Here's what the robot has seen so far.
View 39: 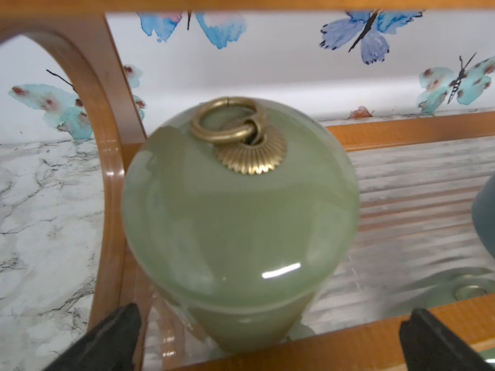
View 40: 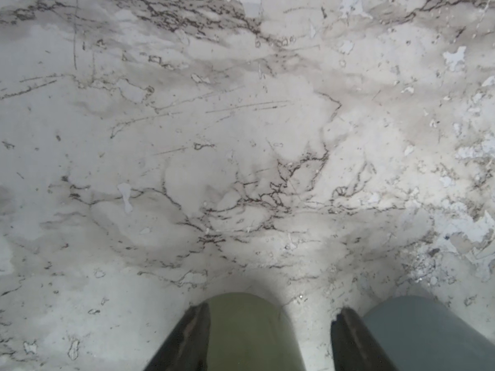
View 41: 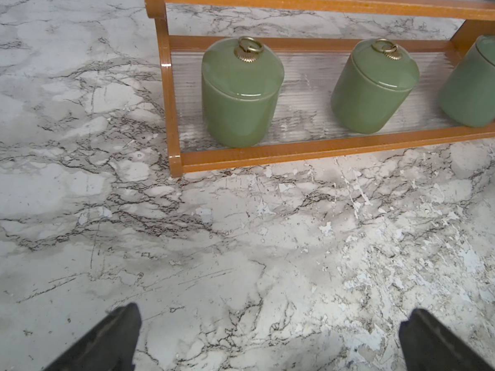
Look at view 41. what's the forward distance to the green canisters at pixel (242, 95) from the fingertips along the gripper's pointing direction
About 17 cm
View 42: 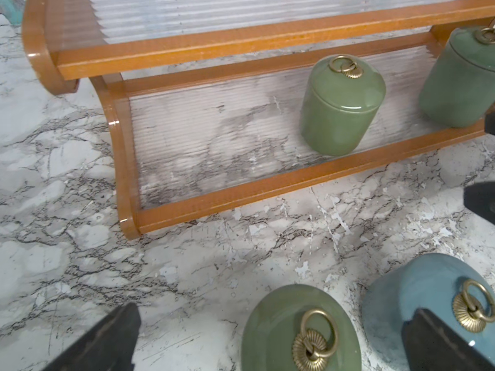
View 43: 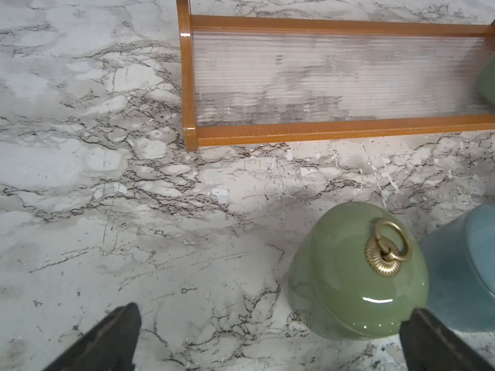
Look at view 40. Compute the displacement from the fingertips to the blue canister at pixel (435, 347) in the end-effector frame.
Right by 7 cm, down by 4 cm and forward by 1 cm
